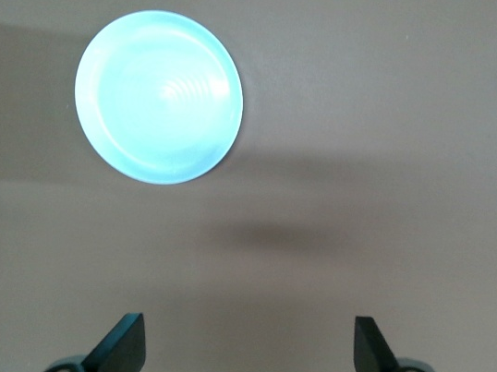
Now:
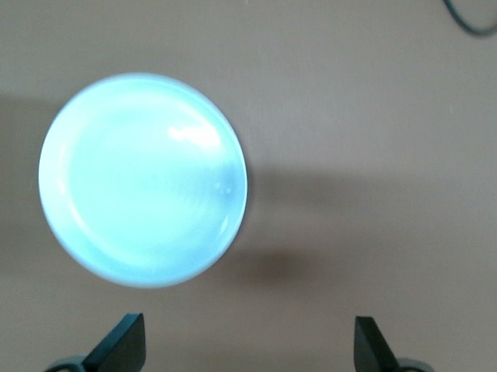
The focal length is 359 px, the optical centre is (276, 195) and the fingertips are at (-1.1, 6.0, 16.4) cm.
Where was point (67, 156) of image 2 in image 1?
[97, 79]
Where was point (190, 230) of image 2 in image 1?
[199, 140]
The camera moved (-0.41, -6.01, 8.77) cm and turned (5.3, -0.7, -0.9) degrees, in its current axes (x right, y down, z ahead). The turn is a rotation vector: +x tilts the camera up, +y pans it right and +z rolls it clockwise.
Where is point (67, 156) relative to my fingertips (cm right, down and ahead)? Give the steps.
Match in image 1: (97, 79)
Lens distortion: small
With the camera's turn undone = (97, 79) rotated by (-5.3, 0.7, 0.9) degrees = (108, 113)
Disparity in y = 113 - 156 = -43 px
Pixels from centre = 113 - 195 = -82 px
Depth = (focal length * move down - pixels from centre * move ahead) / disparity = (359 * (-6.01) - (-82) * 8.77) / (-43) = (-2157.59 - (-719.14)) / (-43) = -1438.45 / (-43) = 33.5 cm
Right of the camera ≈ -19.7 cm
Down from the camera ≈ -3.7 cm
From the fingertips = (right, down, depth) - fingertips = (-19.7, -3.7, 33.5) - (-1.1, 6.0, 16.4) = (-18.6, -9.7, 17.1) cm
Between the fingers? no
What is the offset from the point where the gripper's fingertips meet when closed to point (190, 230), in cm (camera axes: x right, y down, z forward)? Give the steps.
Match in image 1: (199, 140)
Lens distortion: small
With the camera's turn undone = (199, 140) rotated by (-5.3, 0.7, 0.9) degrees = (205, 173)
Disparity in y = 173 - 230 = -57 px
Pixels from centre = 173 - 195 = -22 px
Depth = (focal length * move down - pixels from centre * move ahead) / disparity = (359 * (-6.01) - (-22) * 8.77) / (-57) = (-2157.59 - (-192.94)) / (-57) = -1964.65 / (-57) = 34.5 cm
Right of the camera = (x - centre x) * depth / focal length = (190 - 276) * 34.5 / 359 = -8.3 cm
Down from the camera = (y - centre y) * depth / focal length = (230 - 195) * 34.5 / 359 = 3.4 cm
From the fingertips = (right, down, depth) - fingertips = (-8.3, 3.4, 34.5) - (-1.1, 6.0, 16.4) = (-7.2, -2.6, 18.1) cm
Between the fingers? no
